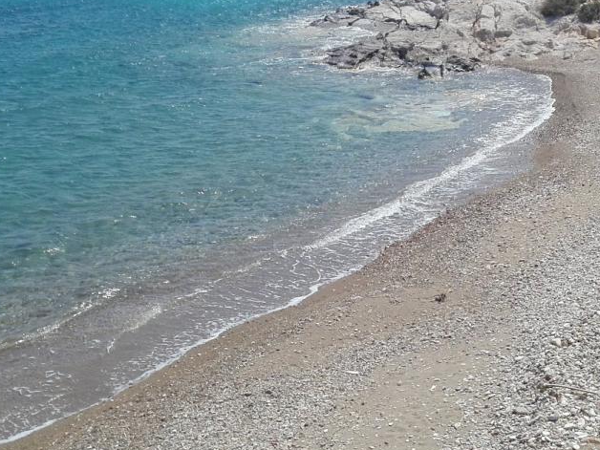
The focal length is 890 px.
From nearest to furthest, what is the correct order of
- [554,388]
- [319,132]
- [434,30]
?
[554,388]
[319,132]
[434,30]

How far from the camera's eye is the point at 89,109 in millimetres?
37191

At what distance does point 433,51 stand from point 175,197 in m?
23.7

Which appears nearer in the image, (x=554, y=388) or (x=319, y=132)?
(x=554, y=388)

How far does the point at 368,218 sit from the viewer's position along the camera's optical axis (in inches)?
948

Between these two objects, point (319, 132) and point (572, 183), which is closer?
point (572, 183)

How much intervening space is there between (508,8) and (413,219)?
29.8 metres

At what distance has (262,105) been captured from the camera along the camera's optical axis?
122ft

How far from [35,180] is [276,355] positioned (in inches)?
555

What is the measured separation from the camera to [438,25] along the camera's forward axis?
170ft

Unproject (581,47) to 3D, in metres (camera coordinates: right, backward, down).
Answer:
(13.76, -43.15, -8.68)

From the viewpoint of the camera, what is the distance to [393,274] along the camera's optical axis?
66.0 ft

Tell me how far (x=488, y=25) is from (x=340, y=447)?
128 ft

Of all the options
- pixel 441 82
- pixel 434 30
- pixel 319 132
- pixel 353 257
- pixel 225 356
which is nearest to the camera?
pixel 225 356

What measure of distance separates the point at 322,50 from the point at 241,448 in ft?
127

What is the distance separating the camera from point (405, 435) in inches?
510

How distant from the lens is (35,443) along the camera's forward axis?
595 inches

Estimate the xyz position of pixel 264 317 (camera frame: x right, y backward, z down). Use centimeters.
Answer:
(-75, -1892, 197)

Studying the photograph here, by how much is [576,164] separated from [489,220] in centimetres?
499

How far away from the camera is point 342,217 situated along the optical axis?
79.8 feet

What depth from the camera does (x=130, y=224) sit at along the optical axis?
24.1m

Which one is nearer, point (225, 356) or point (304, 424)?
point (304, 424)

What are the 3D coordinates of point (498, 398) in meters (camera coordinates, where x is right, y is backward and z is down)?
(3.01, -13.26, 2.64)
